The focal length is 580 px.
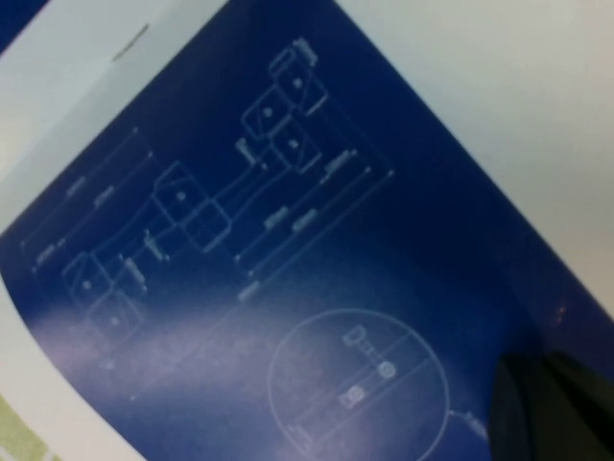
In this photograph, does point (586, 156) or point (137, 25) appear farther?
point (137, 25)

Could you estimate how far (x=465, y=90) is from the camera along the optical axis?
120 mm

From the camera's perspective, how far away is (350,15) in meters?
0.125

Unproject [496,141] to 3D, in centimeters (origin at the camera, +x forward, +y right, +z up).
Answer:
(11.8, 3.9, 2.1)

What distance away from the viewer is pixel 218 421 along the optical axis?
0.135 meters

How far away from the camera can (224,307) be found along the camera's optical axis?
13.4 cm

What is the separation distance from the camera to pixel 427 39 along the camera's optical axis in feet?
0.399

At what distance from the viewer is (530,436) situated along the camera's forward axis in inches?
3.45

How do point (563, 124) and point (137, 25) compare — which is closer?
point (563, 124)

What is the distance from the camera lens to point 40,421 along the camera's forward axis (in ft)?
0.486

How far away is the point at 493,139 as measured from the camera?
0.119m

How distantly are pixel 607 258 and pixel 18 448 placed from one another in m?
0.145

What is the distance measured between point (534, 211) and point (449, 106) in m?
0.027

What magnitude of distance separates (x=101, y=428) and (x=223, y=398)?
0.033 metres

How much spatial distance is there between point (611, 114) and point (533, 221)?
0.025 m

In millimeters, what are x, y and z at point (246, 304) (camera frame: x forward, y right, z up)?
(132, -13, -14)

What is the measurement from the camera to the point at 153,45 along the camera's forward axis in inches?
5.45

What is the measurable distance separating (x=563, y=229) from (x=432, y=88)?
3.9 centimetres

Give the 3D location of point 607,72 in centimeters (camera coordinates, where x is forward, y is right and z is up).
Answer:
(11.3, 5.8, 3.3)
